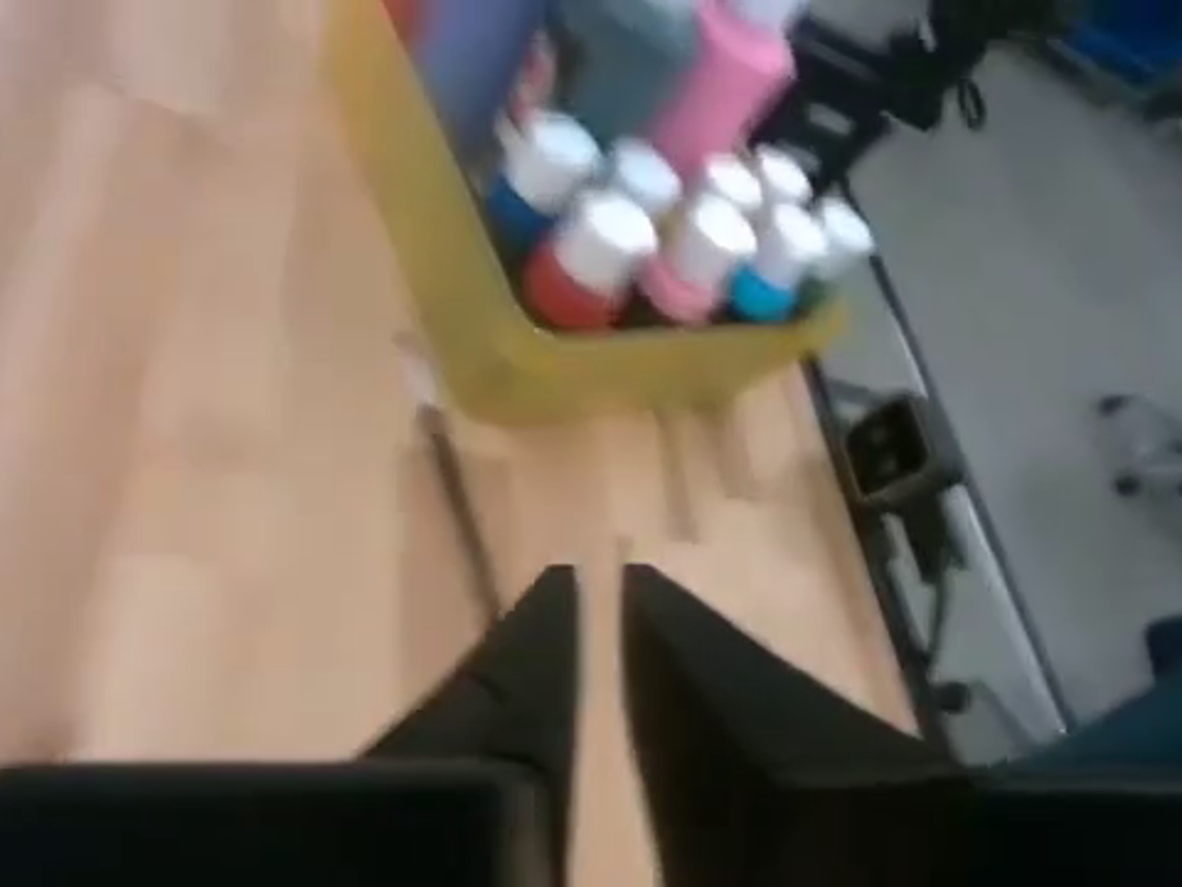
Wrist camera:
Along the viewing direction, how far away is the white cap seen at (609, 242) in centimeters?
About 27.0 centimetres

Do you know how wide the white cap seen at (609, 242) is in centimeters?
About 2.9 centimetres

